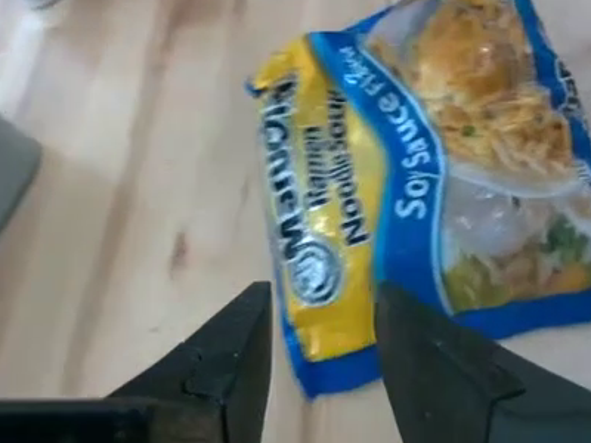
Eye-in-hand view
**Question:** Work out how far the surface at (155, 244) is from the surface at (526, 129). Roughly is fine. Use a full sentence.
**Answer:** The straight-line distance between the surface at (155, 244) and the surface at (526, 129) is 6 inches.

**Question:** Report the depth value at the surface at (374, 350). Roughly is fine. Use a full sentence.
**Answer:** From the viewpoint of this photo, the surface at (374, 350) is 6 inches away.

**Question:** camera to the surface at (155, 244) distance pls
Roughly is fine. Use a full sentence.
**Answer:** From where the picture was taken, the surface at (155, 244) is about 9 inches away.

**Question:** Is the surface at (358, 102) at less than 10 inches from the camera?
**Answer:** yep

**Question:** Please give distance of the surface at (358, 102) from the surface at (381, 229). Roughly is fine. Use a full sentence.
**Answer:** The distance from the surface at (358, 102) to the surface at (381, 229) is 2 inches.

